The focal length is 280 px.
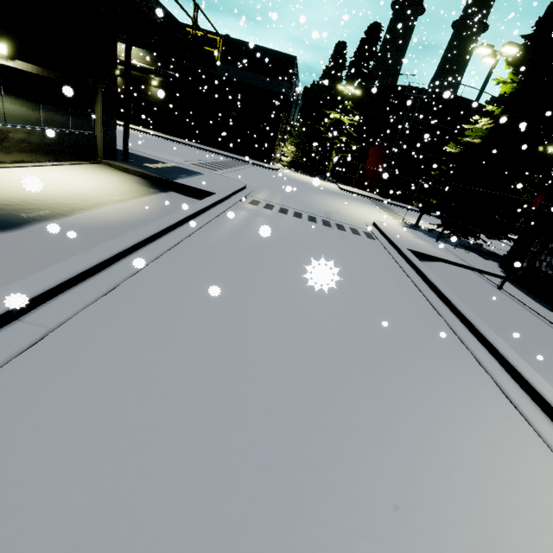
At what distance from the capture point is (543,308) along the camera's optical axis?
9328 mm

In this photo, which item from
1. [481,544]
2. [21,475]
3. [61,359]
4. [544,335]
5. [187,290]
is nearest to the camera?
[21,475]

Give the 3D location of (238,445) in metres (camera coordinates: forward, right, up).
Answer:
(2.66, -0.37, -1.62)

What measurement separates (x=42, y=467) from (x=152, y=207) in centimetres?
817

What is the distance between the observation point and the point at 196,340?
378 cm

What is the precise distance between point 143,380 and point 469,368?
5.31 meters

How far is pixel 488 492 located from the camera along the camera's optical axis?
290 cm

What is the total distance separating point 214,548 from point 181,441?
843 millimetres

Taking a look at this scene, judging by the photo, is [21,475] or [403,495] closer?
[21,475]

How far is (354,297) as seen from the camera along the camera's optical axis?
638 cm

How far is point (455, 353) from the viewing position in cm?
530

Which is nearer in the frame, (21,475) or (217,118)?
(21,475)

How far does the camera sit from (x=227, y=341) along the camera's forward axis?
12.9 feet

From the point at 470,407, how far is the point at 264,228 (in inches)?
155

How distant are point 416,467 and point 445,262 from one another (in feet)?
34.5

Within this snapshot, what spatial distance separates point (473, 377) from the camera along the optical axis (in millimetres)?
4758

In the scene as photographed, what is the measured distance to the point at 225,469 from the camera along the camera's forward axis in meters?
2.44

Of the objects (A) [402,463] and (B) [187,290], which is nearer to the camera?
(A) [402,463]

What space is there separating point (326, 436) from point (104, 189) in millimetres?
9228

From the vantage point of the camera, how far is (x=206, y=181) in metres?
13.0

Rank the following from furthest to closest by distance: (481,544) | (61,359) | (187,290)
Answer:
(187,290)
(61,359)
(481,544)

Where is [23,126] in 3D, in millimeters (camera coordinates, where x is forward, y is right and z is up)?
(8211, -7505, 4452)

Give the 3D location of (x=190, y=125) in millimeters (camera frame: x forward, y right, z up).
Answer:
(32812, -10203, 17893)
